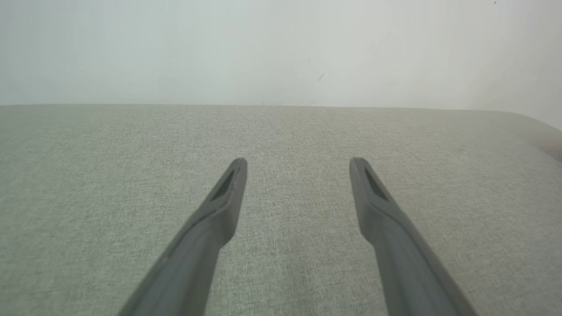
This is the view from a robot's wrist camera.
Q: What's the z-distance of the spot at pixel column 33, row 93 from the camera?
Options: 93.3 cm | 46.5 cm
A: 46.5 cm
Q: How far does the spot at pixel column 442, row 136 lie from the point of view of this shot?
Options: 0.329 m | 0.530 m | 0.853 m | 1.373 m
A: 0.329 m
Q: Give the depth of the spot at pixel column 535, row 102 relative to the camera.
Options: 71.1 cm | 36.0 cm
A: 71.1 cm
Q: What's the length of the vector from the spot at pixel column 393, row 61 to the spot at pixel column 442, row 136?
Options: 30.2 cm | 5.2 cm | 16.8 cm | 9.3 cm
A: 30.2 cm
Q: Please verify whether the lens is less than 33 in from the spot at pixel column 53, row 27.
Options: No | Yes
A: Yes
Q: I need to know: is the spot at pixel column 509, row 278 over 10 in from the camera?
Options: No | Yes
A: No
